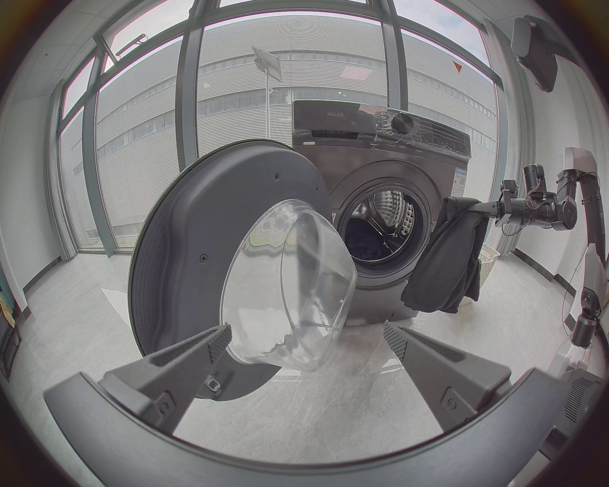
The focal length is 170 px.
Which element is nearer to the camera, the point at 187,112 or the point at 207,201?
the point at 207,201

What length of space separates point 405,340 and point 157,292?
0.603ft

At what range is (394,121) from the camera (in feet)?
1.10

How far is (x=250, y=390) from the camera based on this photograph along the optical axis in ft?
0.72

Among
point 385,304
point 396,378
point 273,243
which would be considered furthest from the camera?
point 385,304

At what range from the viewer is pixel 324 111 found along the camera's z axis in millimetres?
338

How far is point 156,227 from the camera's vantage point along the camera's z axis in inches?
4.15

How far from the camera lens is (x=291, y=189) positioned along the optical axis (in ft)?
0.75

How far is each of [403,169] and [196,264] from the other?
1.716ft

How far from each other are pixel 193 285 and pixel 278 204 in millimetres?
136

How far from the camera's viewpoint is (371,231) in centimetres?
76.0

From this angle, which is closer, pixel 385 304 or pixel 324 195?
pixel 324 195

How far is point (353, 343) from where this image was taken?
0.62 metres

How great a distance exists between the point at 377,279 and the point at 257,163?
1.865 ft

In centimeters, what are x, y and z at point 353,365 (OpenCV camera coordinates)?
(19.3, 47.3, 53.0)

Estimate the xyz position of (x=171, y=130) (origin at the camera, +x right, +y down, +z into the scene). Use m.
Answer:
(-0.931, -0.792, 0.820)

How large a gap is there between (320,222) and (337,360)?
58.1cm

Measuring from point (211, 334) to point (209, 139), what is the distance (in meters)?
1.43

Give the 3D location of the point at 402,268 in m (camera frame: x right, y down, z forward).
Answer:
(0.365, 0.093, 0.554)

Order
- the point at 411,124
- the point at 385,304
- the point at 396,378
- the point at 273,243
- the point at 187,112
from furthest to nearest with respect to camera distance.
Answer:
the point at 187,112 → the point at 385,304 → the point at 396,378 → the point at 411,124 → the point at 273,243

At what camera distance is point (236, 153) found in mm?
147

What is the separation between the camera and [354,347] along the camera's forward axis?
0.60m
